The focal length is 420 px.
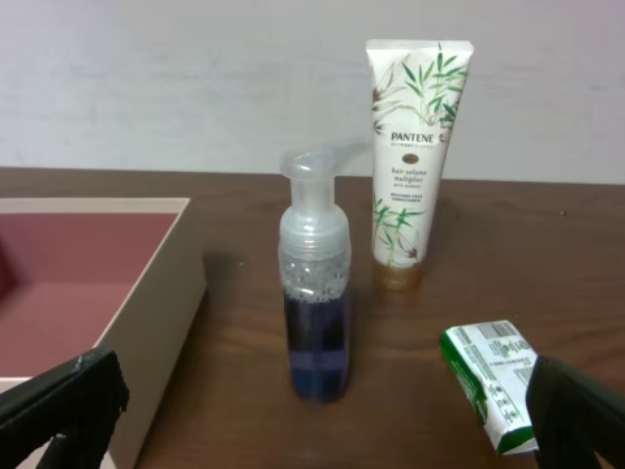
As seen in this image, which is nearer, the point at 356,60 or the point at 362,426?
the point at 362,426

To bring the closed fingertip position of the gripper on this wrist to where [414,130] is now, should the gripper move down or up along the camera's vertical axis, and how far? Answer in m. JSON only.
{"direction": "up", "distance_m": 0.114}

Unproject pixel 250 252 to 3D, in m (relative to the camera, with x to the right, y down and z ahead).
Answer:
(-0.065, 0.019, 0.451)

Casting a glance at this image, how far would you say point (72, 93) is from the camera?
60.3cm

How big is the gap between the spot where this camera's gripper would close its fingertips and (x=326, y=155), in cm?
16.2

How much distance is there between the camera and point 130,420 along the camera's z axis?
9.54 inches

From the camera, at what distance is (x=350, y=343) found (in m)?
0.334

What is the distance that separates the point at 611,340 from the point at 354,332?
20.3cm

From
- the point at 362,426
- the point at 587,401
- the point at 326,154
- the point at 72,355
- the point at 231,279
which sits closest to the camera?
the point at 587,401

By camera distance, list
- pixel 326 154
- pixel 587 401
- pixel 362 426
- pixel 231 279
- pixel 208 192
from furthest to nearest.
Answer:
pixel 208 192
pixel 231 279
pixel 362 426
pixel 326 154
pixel 587 401

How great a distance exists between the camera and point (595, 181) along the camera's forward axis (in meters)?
0.579

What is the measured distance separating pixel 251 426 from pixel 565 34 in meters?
0.540

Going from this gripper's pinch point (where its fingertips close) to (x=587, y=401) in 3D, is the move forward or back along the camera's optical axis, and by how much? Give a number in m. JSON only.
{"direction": "back", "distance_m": 0.023}

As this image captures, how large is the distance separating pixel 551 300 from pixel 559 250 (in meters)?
0.091

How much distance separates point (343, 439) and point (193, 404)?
4.10 inches

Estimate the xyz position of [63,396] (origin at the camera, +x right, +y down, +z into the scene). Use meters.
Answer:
(-0.045, 0.029, 0.077)

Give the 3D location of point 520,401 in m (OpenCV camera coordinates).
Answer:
(0.125, 0.100, 0.250)

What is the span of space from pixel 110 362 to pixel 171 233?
0.225m

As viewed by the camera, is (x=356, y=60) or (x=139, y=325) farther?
(x=356, y=60)

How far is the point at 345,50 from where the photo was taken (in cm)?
52.7

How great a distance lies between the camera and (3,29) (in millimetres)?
569

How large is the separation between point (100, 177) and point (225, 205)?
223 millimetres

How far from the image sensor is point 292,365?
10.82 inches

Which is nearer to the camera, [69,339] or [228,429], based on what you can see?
[228,429]

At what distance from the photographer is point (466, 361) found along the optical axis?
0.281m

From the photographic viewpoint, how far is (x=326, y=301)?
24.1cm

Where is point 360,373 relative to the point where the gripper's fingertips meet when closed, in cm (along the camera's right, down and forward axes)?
(3.4, 6.7, 21.4)
